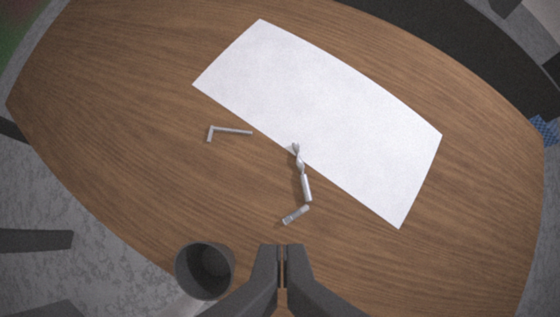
Checking: how far is the battery at [295, 214] from the cup at [205, 269]? (in inches) Answer in JSON.
=> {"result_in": 6.6}
In the actual world, point [238, 105] is how far from the hex key at [226, 130]? (in inches) Answer in JSON.
=> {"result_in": 2.0}
How far is point [238, 105] from me, looking through this camera? (in inches) Answer in JSON.
=> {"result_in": 14.9}
So is the cup at [205, 269] further from the camera than 10 in, would you say? Answer in JSON.
=> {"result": true}
From this vantage point, how far off is the hex key at [226, 130]? (in inches) Answer in JSON.
=> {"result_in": 14.2}
Estimate depth: the battery at [295, 214]. (in inches) Answer in JSON.
=> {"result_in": 12.9}
Can you tell how far point [272, 59] is from the camera? (in inches) Answer in JSON.
=> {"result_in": 15.7}
What's the straight distance from point [96, 213] over to point [115, 118]? (in inches) Answer in JSON.
=> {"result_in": 7.7}
